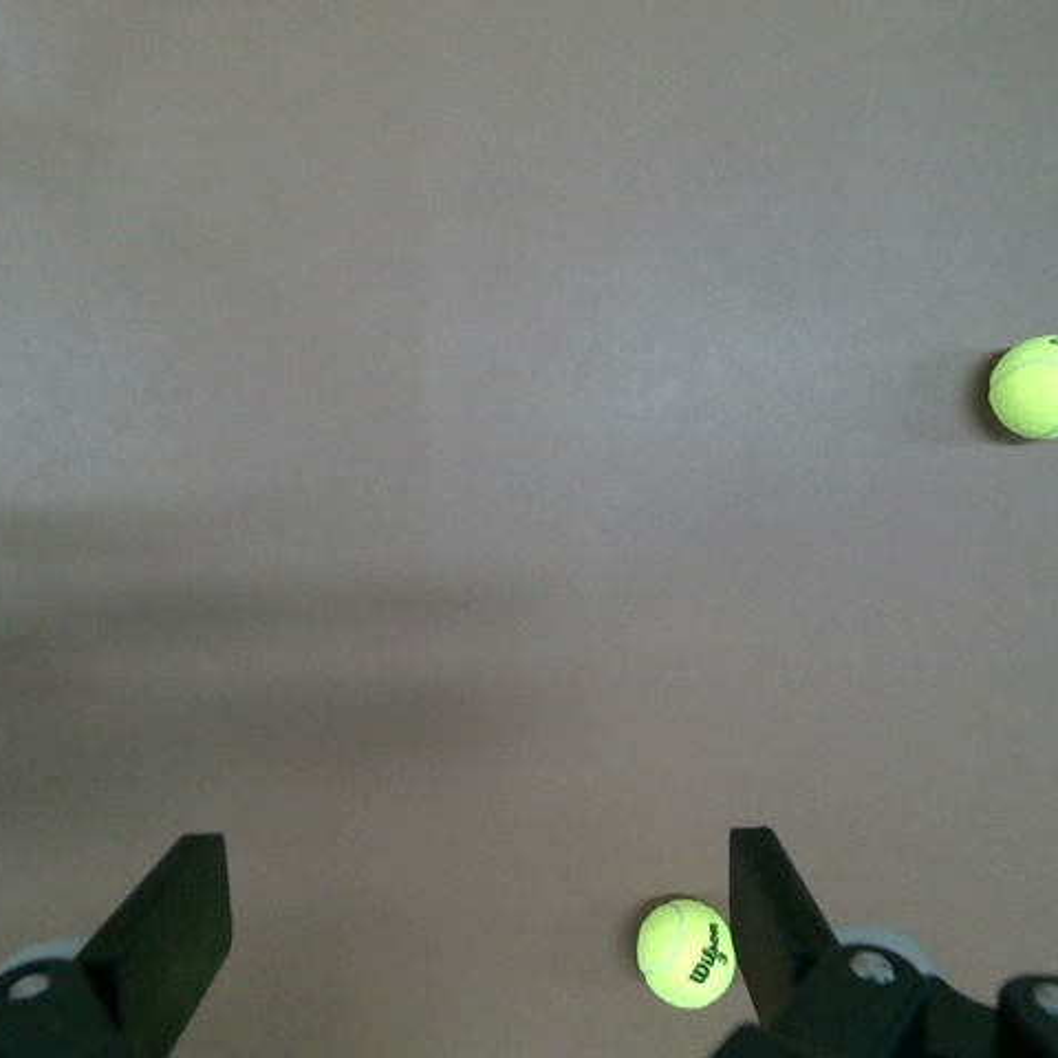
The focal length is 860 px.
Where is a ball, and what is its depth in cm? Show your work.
Location: (1048, 395)
Edges: (1049, 336), (1049, 437)
Span in pixels = 437 - 336 = 101 px
True span: about 6.3 cm
Depth = focal length * true span / span in pixels = 860 * 6.3 / 101 = 53.6 cm
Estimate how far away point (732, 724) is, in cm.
60.9
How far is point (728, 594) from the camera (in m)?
0.601
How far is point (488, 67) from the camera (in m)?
0.571
